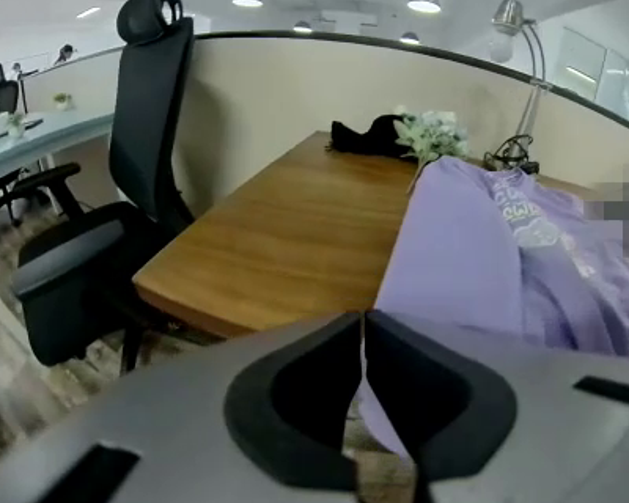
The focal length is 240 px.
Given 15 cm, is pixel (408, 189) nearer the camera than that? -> nope
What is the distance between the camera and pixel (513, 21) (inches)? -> 7.5 in from the camera.
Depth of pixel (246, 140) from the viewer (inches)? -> Around 27.6 in.
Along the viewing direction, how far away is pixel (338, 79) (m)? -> Close to 0.519 m.
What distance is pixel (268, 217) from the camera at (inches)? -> Maybe 10.9 in.
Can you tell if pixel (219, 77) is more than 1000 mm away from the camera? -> nope
